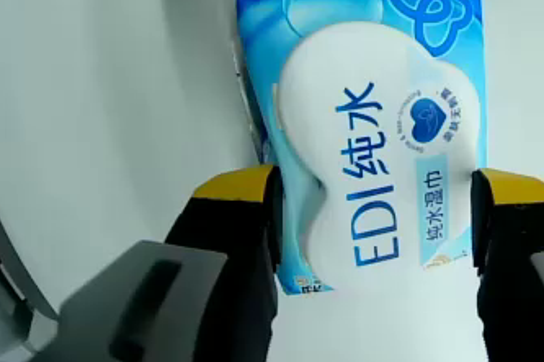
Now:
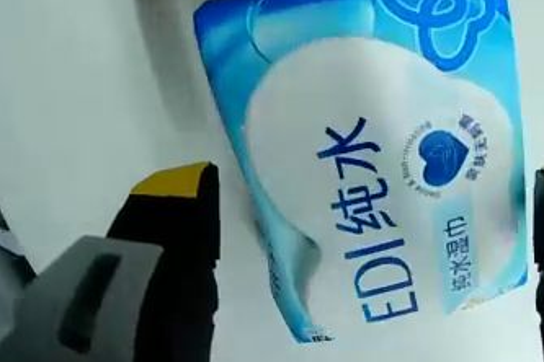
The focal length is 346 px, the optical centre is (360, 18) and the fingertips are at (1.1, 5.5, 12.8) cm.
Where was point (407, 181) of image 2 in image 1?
[400, 136]
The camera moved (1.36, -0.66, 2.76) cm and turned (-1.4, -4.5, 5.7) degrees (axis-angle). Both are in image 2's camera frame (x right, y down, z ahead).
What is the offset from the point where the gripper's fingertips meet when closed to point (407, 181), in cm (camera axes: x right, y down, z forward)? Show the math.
Same point in image 1: (400, 136)
Lens distortion: too large to triangulate
Estimated depth: about 8.2 cm
Right of the camera: about 1.2 cm
Down from the camera: about 4.2 cm
Offset = (right, down, depth) - fingertips = (1.2, 4.2, 8.2) - (1.1, 5.5, 12.8) = (0.1, -1.3, -4.6) cm
Between the fingers? maybe
